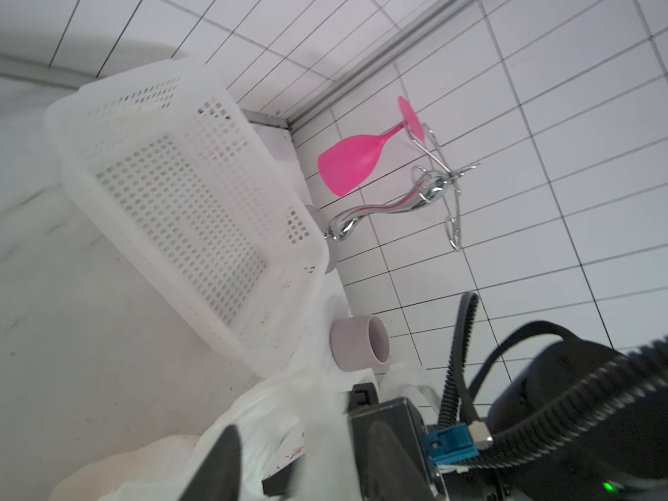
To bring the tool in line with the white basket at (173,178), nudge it left.
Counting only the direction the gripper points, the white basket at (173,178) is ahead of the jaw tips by 41.3 cm.
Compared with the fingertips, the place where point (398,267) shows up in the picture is higher.
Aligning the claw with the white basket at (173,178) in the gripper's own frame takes 17.3 cm left and 4.2 cm down.
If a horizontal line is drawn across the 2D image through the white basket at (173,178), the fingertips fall below it.
